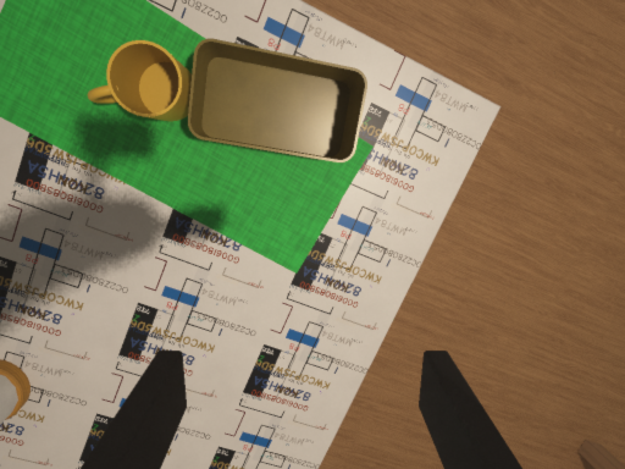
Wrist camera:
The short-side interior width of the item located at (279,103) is 9.9 cm.
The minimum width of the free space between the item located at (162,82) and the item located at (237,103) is 0.6 cm.
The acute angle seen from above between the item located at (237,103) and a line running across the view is 10 deg.
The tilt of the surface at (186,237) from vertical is 90 deg.
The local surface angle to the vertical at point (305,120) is 90 deg.
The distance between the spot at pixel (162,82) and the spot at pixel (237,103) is 9.3 cm.
